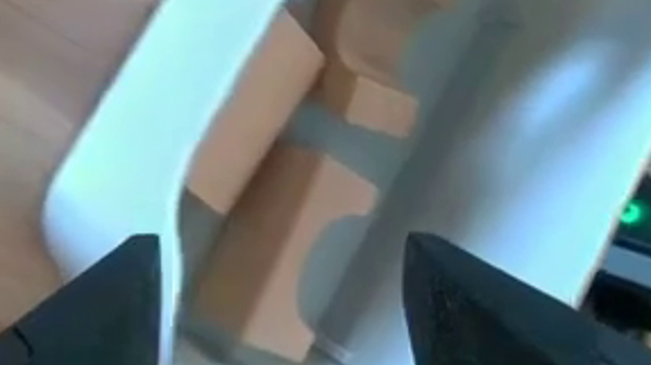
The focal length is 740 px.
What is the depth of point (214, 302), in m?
0.24
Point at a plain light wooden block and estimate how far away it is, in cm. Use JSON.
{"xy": [307, 191], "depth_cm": 22.2}
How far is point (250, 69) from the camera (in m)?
0.22
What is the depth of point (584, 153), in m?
0.25
